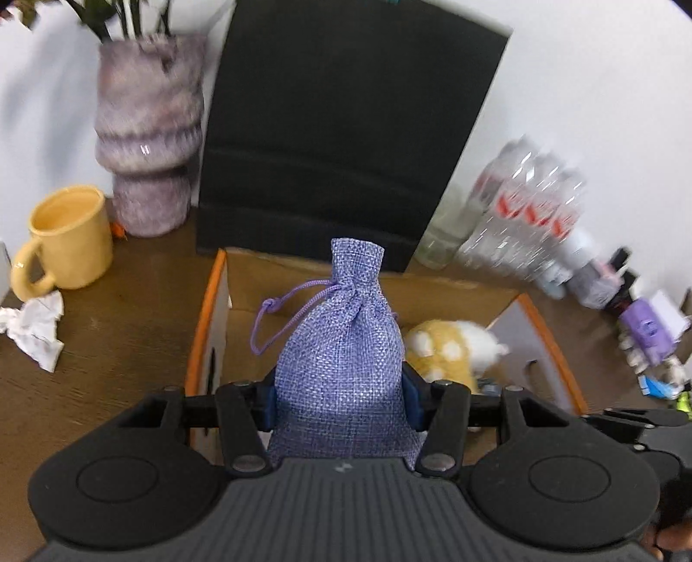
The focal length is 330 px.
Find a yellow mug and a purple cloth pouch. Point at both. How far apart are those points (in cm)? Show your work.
Yellow mug: at (70, 241), depth ≈ 22.6 cm
Purple cloth pouch: at (340, 399), depth ≈ 11.4 cm
Offset in the image plane ≈ 27.5 cm
Depth offset = 22.6 − 11.4 = 11.2 cm
Total distance = √(offset in the image plane² + depth offset²) = √(27.5² + 11.2²) = 29.7 cm
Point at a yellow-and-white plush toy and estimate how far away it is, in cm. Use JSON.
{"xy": [457, 352], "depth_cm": 26.9}
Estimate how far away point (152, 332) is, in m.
0.260
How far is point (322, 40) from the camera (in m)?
0.222
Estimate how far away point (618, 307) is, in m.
0.555
